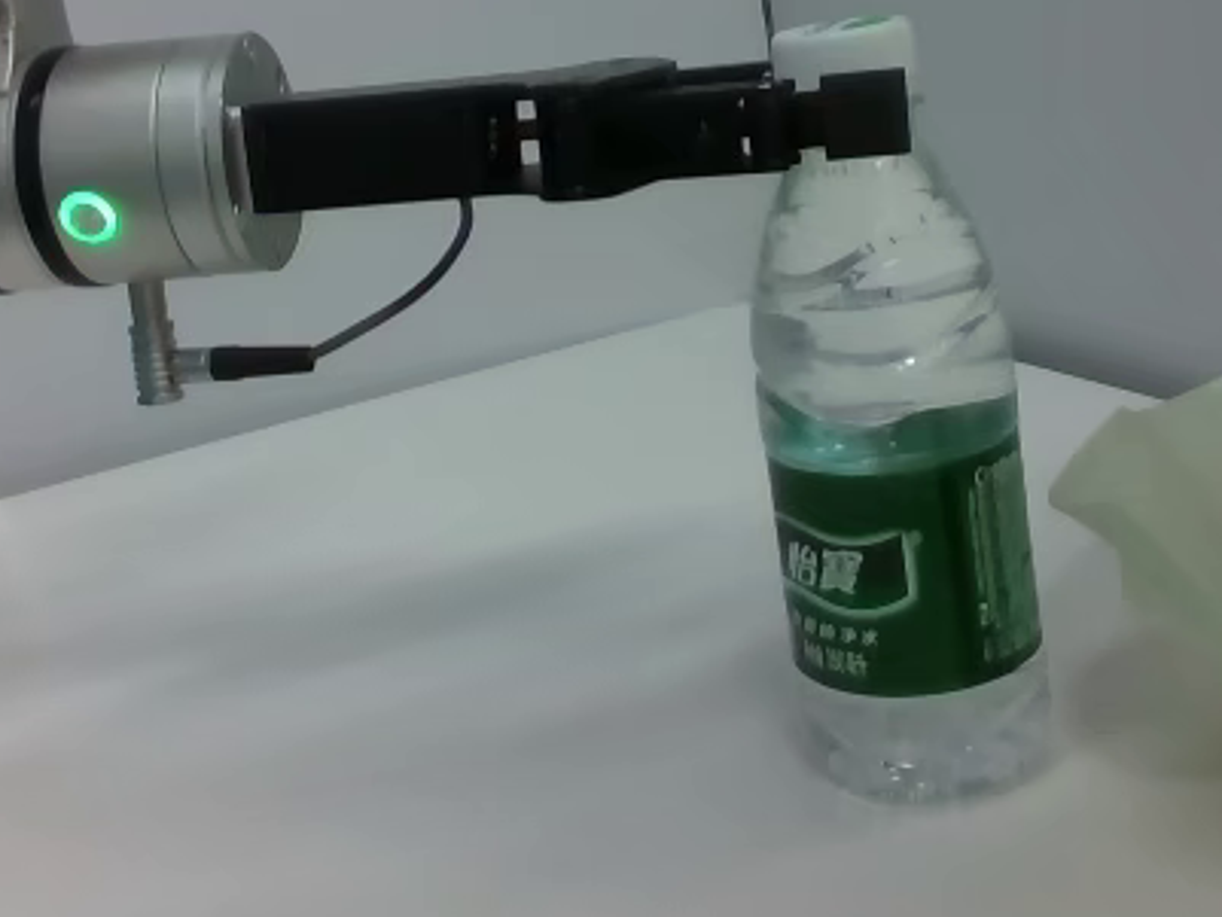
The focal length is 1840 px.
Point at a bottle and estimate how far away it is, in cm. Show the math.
Pixel: (888, 403)
Edge pixels: (862, 159), (930, 798)
Apparent span = √((930 − 862)² + (798 − 159)²) = 643 px
True span ≈ 14.7 cm
Distance = focal length × true span ÷ apparent span = 1840 × 14.7 ÷ 643 = 42.1 cm
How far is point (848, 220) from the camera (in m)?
0.41
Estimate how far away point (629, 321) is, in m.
0.91
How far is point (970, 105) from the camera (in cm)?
77.3
